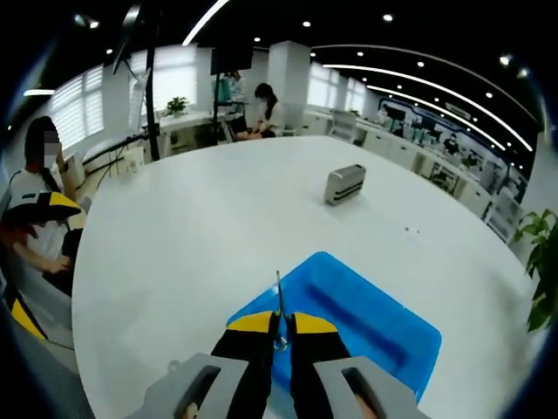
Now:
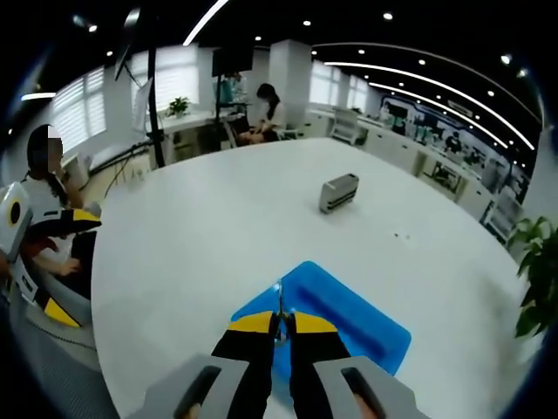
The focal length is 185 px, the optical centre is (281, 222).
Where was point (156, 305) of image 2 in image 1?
[141, 304]
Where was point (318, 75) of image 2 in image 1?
[317, 77]
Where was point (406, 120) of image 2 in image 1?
[404, 123]
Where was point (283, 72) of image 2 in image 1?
[282, 72]
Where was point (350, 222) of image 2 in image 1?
[357, 215]
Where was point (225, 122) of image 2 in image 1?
[222, 122]
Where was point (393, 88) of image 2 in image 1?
[391, 91]
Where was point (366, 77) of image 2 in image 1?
[364, 79]
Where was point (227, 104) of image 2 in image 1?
[226, 103]
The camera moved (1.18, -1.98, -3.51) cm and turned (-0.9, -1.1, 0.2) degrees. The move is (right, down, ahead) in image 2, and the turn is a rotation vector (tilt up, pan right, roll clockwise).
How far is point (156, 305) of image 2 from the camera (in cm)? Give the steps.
Same point in image 1: (141, 304)
Lens distortion: too large to triangulate
Depth: about 20.0 cm
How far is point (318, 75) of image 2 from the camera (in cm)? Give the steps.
Same point in image 1: (317, 77)
Lens distortion: too large to triangulate
Depth: about 363.6 cm
